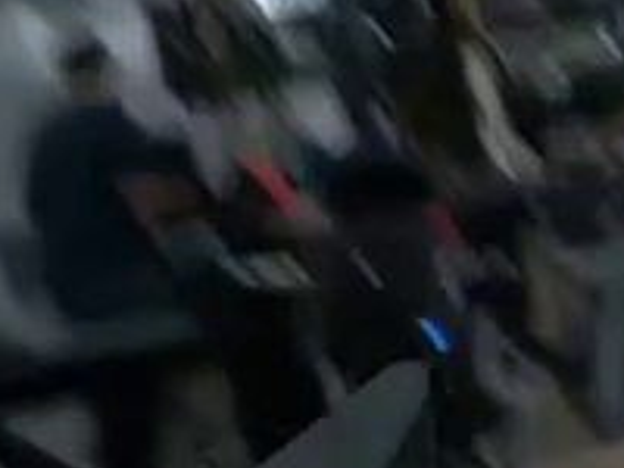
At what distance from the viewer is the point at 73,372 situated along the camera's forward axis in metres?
1.167

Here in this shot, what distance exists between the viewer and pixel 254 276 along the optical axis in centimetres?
63.5

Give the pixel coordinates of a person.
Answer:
(98, 201)

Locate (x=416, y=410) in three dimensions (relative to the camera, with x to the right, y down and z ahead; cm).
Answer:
(1.0, 1.6, 9.3)

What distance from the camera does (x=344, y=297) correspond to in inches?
23.59

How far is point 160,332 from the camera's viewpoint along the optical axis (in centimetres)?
118.7

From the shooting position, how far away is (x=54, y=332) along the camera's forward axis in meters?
1.227

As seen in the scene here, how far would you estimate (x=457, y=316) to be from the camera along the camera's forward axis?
629mm

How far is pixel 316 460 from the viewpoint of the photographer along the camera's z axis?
8.2cm

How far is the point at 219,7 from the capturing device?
4.732m
